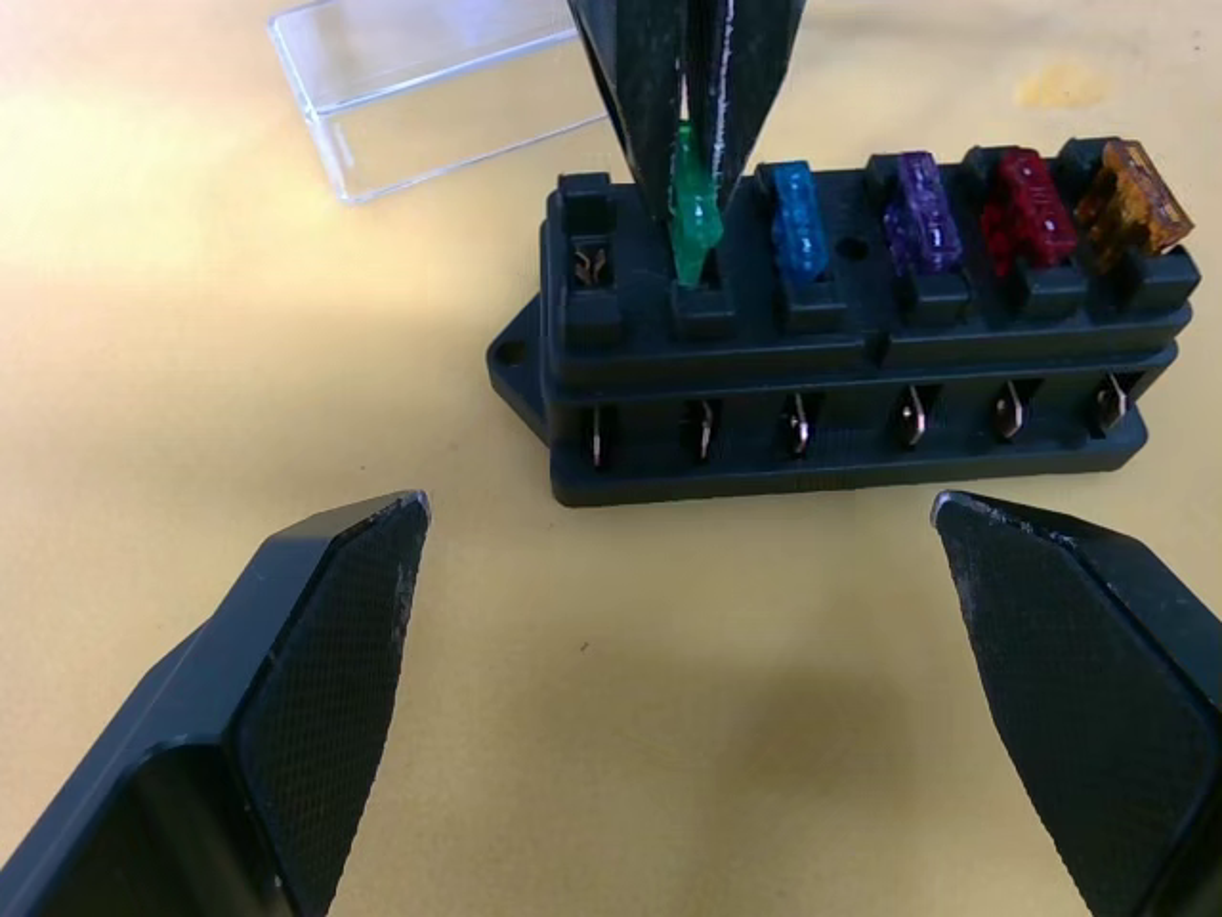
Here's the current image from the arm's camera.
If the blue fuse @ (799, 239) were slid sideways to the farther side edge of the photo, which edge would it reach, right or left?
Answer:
Left.
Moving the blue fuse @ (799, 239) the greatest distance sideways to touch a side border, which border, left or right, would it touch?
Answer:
Left.
